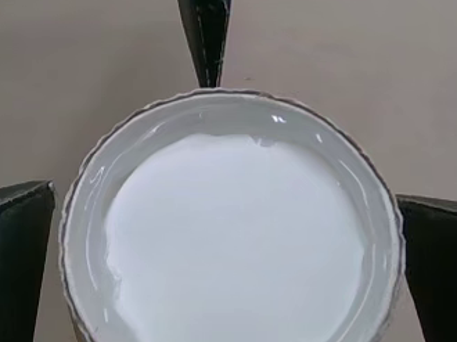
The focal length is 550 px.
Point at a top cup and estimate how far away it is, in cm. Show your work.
Location: (231, 244)
Opposite edges: (71, 188), (383, 329)
Size in pixels = √((383 - 71)² + (329 - 188)²) = 342 px
Real size ≈ 5.4 cm
Depth = focal length × real size / size in pixels = 550 × 5.4 / 342 = 8.7 cm
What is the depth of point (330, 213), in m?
0.093
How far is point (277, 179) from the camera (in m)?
0.101
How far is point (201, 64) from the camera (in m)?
0.131
